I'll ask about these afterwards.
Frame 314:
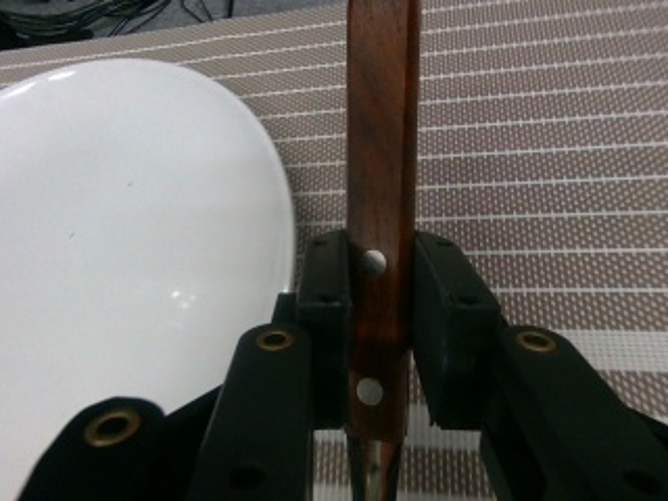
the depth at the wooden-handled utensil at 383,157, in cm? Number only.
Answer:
9.0
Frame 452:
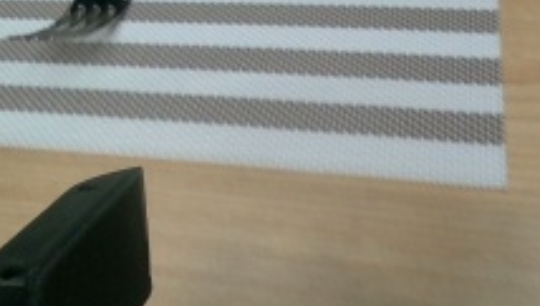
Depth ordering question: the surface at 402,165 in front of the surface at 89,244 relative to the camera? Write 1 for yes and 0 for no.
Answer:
0
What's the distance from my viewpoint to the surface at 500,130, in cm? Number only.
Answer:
15.7
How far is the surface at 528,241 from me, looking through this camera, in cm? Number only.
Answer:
13.7
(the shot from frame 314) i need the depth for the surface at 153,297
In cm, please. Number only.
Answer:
16.0
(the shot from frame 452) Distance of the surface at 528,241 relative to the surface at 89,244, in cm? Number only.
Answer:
10.9
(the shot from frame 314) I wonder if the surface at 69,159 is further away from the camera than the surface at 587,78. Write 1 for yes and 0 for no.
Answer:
1
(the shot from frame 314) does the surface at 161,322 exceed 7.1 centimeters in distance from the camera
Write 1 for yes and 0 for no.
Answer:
1
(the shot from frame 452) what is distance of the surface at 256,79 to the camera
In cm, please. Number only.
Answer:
18.5
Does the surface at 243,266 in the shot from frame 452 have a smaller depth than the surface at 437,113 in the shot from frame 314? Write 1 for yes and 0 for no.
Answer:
1
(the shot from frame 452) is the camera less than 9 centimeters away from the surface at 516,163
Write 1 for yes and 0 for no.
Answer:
0
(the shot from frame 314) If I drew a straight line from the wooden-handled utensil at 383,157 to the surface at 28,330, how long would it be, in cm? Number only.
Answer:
15.1
